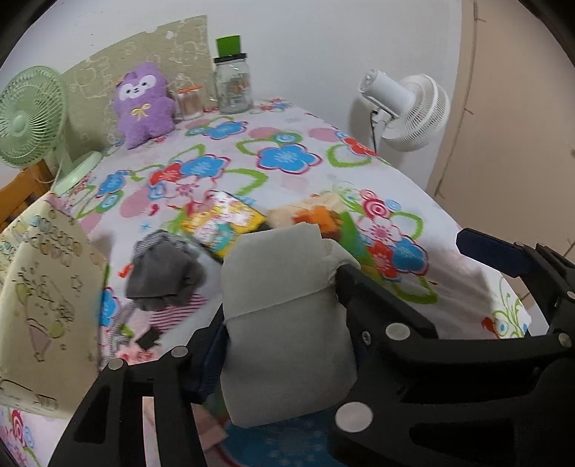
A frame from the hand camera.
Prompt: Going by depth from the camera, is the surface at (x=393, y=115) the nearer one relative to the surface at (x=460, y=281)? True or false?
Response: False

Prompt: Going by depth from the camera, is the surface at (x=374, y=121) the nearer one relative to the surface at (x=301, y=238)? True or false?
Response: False

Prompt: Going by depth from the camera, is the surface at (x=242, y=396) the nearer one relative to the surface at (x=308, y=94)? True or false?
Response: True

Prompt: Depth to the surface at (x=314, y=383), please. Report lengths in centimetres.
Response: 8 centimetres

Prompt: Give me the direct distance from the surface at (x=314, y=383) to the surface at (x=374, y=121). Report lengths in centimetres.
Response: 71 centimetres

